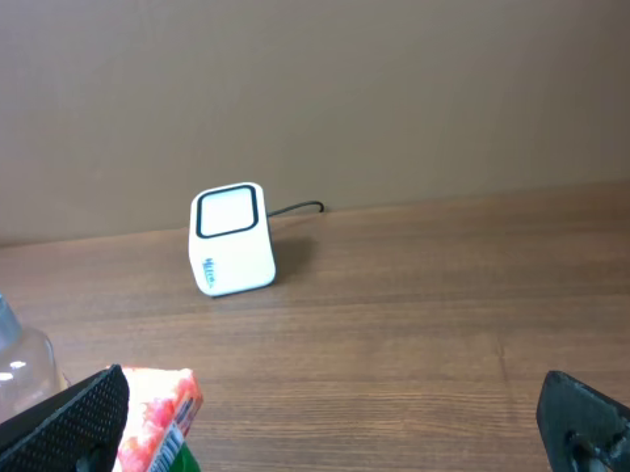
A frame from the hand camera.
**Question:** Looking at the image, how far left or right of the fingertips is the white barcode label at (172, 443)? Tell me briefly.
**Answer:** 7.3 centimetres left, more or less.

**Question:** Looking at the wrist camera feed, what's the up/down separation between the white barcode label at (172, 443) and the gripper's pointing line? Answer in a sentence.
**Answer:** Shift 9.5 centimetres down to line up.

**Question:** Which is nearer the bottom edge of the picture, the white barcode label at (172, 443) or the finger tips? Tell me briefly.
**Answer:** The white barcode label at (172, 443) is closer to the bottom edge than the finger tips.

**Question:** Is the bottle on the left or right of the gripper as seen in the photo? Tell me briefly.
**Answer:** Easy: left.

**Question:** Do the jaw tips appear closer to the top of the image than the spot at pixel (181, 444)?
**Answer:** Yes.

